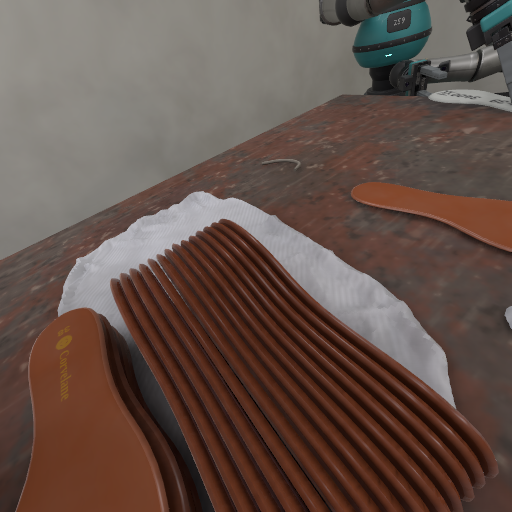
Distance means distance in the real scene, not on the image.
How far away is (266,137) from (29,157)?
1200 mm

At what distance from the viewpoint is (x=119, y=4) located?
113.2 centimetres

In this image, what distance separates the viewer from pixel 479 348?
18.7 centimetres

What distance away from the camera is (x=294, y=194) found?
40.6 centimetres

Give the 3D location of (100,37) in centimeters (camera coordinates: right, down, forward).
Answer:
(-68.9, -96.9, 114.2)

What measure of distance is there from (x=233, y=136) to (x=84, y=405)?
1.782 m

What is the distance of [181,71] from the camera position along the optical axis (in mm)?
1377

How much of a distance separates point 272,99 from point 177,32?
68.9 cm

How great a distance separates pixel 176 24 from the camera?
127.8 cm

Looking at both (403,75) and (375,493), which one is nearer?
(375,493)

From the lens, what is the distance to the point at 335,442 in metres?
0.117

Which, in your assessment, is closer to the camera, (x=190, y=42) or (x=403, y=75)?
(x=403, y=75)

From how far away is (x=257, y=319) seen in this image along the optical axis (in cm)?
18.3

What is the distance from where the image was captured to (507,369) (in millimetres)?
174

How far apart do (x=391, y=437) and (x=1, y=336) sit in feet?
1.385

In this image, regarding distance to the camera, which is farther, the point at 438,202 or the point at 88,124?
the point at 88,124

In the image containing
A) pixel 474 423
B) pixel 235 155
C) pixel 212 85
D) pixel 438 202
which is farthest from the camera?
pixel 212 85

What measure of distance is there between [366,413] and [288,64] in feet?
6.867

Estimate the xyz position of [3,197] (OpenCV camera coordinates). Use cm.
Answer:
(-116.1, -26.9, 118.5)

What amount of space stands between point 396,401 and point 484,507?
0.257 feet

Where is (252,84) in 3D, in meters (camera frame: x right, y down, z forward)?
(-0.022, -1.086, 1.632)

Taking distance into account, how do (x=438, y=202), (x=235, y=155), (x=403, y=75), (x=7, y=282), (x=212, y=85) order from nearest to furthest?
(x=438, y=202), (x=7, y=282), (x=235, y=155), (x=403, y=75), (x=212, y=85)

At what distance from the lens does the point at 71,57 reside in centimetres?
111.7
